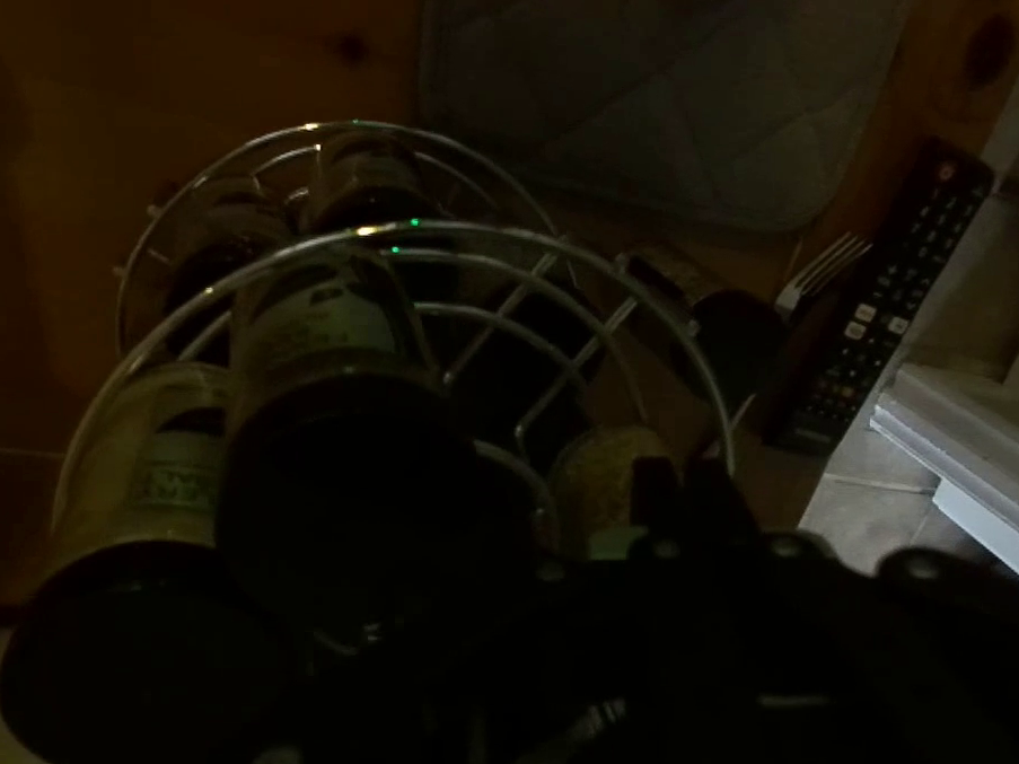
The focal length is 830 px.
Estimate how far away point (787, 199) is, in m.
0.389
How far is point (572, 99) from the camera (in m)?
0.339
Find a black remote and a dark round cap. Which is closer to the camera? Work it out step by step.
Black remote: at (943, 193), depth: about 39.5 cm
Dark round cap: at (147, 664), depth: about 14.7 cm
Comparison: 14.7 < 39.5
Answer: dark round cap
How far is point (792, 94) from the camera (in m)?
0.365
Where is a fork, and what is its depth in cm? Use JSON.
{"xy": [843, 252], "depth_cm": 40.8}
